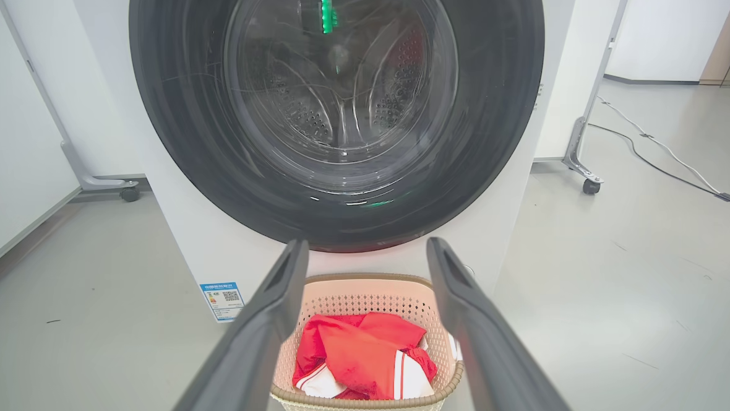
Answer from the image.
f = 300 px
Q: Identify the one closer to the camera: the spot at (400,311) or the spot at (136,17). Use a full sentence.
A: Looking at the spot at (400,311) and the spot at (136,17), what sits nearer the lens is the spot at (136,17).
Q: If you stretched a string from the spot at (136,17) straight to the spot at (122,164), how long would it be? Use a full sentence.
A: The actual distance between the spot at (136,17) and the spot at (122,164) is close to 94.2 centimetres.
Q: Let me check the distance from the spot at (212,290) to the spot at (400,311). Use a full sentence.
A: The vector from the spot at (212,290) to the spot at (400,311) has a length of 35.1 centimetres.
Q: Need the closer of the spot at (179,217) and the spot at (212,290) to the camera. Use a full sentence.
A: Comparing the spot at (179,217) and the spot at (212,290), the smaller distance from the camera belongs to the spot at (179,217).
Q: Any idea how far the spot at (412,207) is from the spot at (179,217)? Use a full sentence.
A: From the spot at (412,207) to the spot at (179,217) it is 36.6 centimetres.
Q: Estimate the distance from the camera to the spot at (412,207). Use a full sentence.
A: The camera is separated from the spot at (412,207) by 43.8 centimetres.
